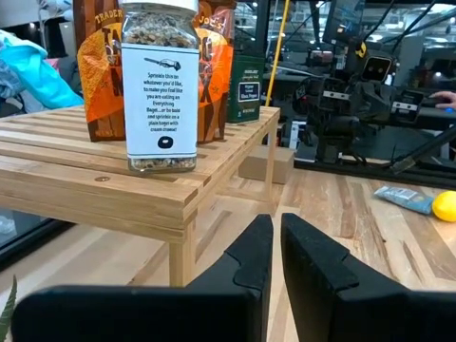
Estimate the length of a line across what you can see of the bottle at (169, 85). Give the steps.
Physical size ≈ 4.2 cm
Opposite edges: (123, 85), (197, 85)
Apparent size = 197 - 123 = 74 px
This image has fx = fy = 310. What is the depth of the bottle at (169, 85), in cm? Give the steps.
Depth = focal length * physical size / apparent size = 310 * 4.2 / 74 = 17.6 cm
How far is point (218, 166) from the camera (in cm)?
22.7
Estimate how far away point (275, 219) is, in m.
0.099
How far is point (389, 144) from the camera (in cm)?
80.2
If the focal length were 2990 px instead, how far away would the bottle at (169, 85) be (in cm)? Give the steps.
Depth = focal length * physical size / apparent size = 2990 * 4.2 / 74 = 169.7 cm
